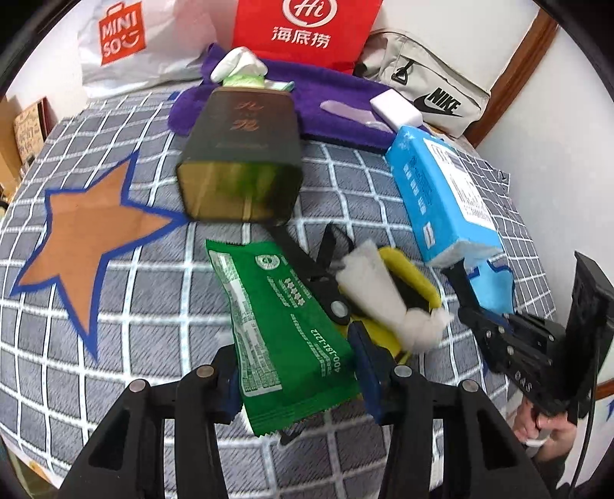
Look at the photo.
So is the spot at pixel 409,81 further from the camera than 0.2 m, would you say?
Yep.
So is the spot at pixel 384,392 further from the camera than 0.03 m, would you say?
Yep.
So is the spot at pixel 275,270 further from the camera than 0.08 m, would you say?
Yep.
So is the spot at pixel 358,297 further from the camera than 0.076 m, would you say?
Yep.
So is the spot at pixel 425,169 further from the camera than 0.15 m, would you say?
Yep.
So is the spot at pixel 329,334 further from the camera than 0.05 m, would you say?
Yep.
